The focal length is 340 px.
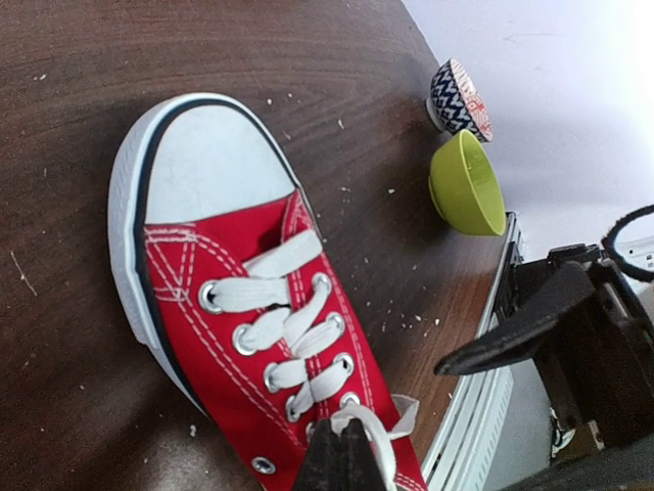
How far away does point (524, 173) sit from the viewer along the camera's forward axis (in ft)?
1.934

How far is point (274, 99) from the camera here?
197 millimetres

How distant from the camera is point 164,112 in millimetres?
95

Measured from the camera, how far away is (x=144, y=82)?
133 mm

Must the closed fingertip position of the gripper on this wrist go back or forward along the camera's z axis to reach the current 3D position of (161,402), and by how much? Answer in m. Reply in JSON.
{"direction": "forward", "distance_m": 0.020}

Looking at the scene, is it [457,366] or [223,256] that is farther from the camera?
[457,366]

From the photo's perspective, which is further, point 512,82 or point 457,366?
point 512,82

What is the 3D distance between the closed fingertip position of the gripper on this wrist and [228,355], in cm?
4.1

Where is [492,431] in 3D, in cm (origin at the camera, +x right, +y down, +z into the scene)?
(17.6, 19.7, 32.7)

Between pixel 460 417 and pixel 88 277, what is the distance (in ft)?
1.011

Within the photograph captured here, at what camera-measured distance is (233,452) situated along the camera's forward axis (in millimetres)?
128

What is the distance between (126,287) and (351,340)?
84 mm

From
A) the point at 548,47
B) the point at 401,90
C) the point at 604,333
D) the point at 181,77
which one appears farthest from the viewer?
the point at 548,47

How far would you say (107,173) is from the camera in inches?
4.55

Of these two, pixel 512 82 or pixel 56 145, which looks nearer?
pixel 56 145

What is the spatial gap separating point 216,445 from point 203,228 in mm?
92

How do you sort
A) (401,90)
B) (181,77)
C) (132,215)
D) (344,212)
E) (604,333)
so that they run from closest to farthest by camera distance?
(132,215), (604,333), (181,77), (344,212), (401,90)

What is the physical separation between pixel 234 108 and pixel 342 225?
11.6cm

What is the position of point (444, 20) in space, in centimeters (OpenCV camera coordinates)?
(19.5, -42.4, 50.1)

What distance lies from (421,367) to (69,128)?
26.5 cm

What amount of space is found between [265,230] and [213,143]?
1.41 inches

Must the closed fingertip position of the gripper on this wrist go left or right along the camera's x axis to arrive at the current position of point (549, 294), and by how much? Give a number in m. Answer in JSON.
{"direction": "right", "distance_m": 0.093}

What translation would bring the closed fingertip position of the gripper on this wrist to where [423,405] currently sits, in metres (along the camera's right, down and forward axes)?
(0.066, 0.062, 0.149)

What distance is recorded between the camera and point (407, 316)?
9.81 inches

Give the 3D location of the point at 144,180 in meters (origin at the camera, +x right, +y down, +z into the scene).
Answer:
(-0.057, -0.023, 0.091)

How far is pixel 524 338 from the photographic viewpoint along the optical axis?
0.129 metres

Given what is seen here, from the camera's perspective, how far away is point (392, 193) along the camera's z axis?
27.5 cm
